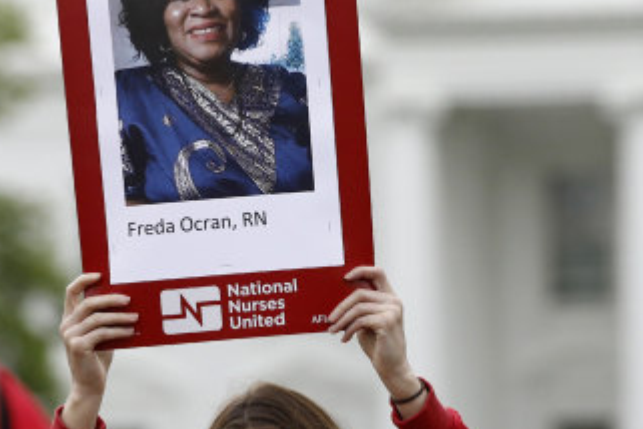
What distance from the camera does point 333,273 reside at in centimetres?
861

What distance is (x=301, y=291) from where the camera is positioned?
8601 mm

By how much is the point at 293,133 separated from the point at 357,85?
130 millimetres

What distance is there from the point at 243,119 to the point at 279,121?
57 mm

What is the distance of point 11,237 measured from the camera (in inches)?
3029

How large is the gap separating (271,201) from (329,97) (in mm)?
183

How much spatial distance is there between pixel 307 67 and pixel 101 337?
54cm

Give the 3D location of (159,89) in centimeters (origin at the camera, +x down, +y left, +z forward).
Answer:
(-19, 25, 865)

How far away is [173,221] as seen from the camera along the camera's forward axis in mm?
8696

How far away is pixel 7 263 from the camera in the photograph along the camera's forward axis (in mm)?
76442

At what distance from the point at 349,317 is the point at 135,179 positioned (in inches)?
23.3

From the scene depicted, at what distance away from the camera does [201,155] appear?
870 centimetres

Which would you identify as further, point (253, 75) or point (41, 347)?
point (41, 347)

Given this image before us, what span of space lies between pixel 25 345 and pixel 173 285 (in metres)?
68.1

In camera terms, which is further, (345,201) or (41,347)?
(41,347)

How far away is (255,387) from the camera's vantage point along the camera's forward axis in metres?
9.31

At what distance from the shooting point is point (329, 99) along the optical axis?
8659 mm

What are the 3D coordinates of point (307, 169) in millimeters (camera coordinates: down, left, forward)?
(-69, 21, 8689)

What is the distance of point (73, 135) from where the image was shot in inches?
341

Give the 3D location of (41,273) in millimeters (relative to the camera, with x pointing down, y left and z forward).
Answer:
(801, 3800, 77064)
